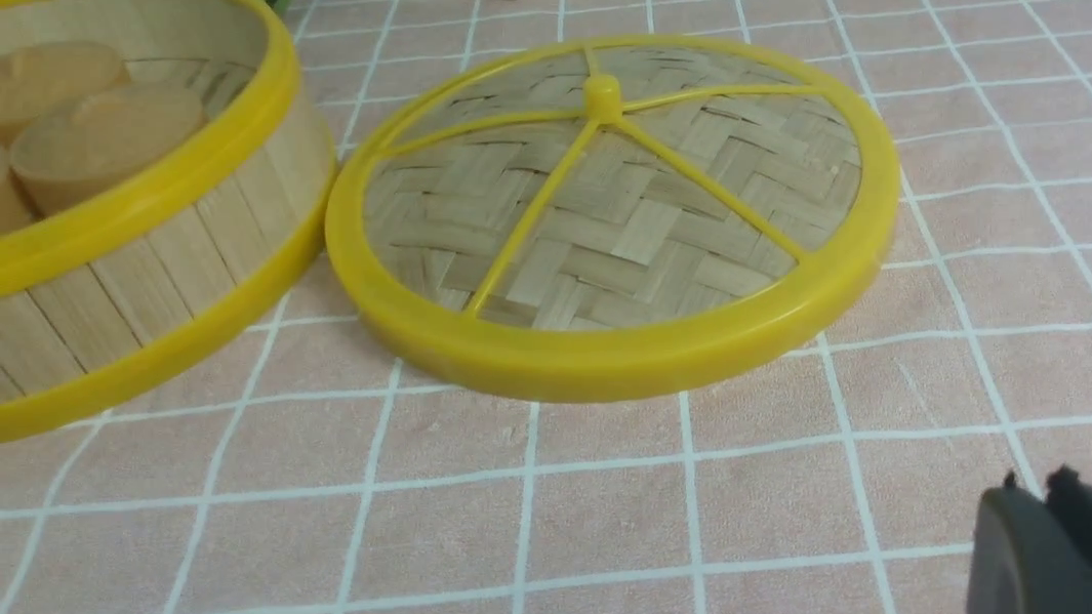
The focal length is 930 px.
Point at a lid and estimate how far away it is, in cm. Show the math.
Pixel: (612, 211)
Endpoints: (329, 248), (899, 189)
Size in the image = √((899 − 329)² + (248 − 189)²) = 573 px
Real size ≈ 21.3 cm
Depth = focal length × real size ÷ size in the image = 930 × 21.3 ÷ 573 = 34.6 cm
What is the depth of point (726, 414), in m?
0.296
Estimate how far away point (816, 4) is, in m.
0.498
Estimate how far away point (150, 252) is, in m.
0.310
